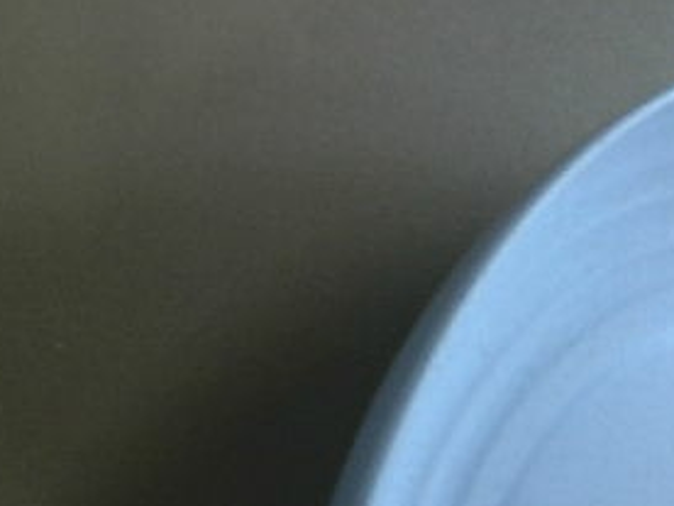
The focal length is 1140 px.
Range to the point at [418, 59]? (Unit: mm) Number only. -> 213
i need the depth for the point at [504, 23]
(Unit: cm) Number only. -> 22.1
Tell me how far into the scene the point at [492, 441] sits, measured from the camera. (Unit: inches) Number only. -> 7.5
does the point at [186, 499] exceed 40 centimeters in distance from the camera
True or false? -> False.
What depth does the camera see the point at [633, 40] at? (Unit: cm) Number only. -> 23.4
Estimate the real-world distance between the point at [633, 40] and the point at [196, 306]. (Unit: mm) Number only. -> 106
